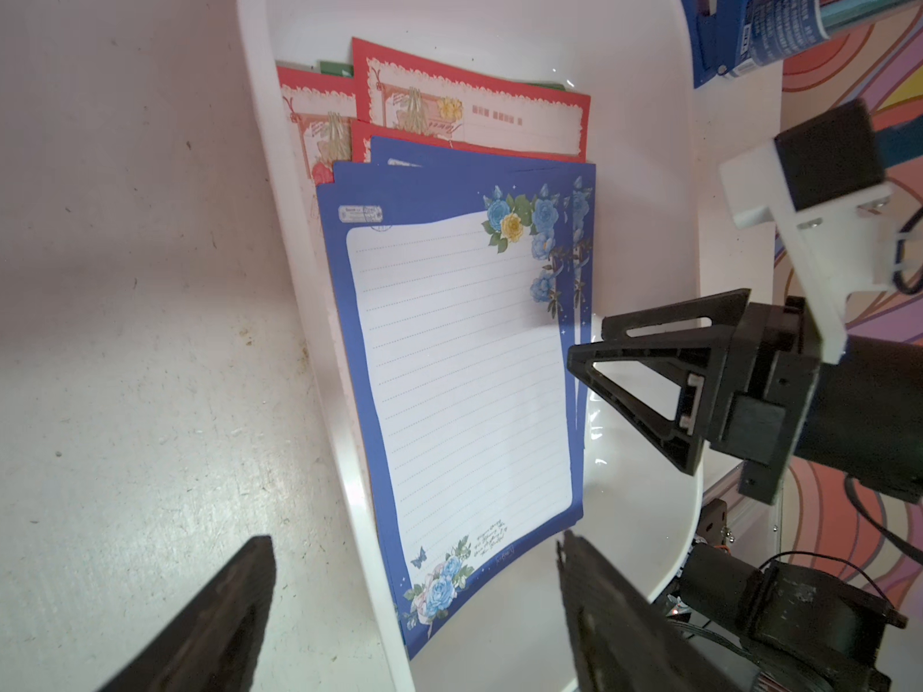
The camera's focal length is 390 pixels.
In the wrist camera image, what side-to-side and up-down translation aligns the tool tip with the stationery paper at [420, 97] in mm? Move 4 millimetres to the right and 104 millimetres up to align with the stationery paper at [420, 97].
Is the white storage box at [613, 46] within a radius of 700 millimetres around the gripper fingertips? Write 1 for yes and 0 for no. 1
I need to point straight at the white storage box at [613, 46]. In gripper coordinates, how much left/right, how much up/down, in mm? The sideways and vertical offset from the gripper's axis to the white storage box at [613, 46] is 122 millimetres to the right and 131 millimetres up.
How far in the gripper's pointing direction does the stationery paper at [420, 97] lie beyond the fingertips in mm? Roughly 180 millimetres ahead of the tips.
